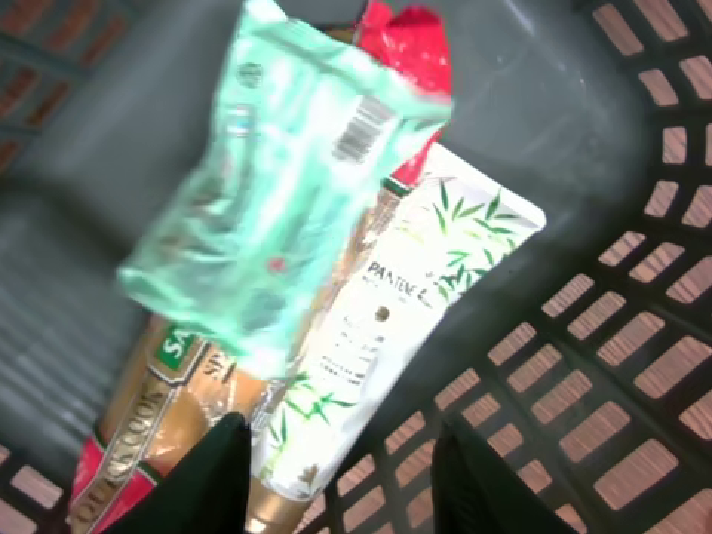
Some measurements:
Question: camera to the white Pantene sachet located at (407,298) distance pls
Answer: The white Pantene sachet located at (407,298) sits about 8.6 inches away.

Question: Estimate how far from the lens the red packet located at (407,37) is.
Answer: Roughly 6.5 inches.

Question: How far does the white Pantene sachet located at (407,298) sit from the blurred translucent green pouch located at (281,178)?
Answer: I'd say 3.3 inches.

Question: Would you say the blurred translucent green pouch located at (281,178) is behind the spot at (534,120), depth-wise, from the camera's view? (Y/N)
Answer: N

Question: Estimate depth: the spot at (156,137).
Answer: Looks like 9.1 inches.

Question: Checking: how far is the red packet located at (407,37) from the spot at (463,33)?
Answer: My estimate is 3.1 inches.

Question: How do the spot at (463,33) and the spot at (656,513) compare, which is closer to the camera?
Answer: That's the spot at (656,513).

Question: Along the viewing direction, how far away is the spot at (284,429)?
Answer: I'd say 8.3 inches.

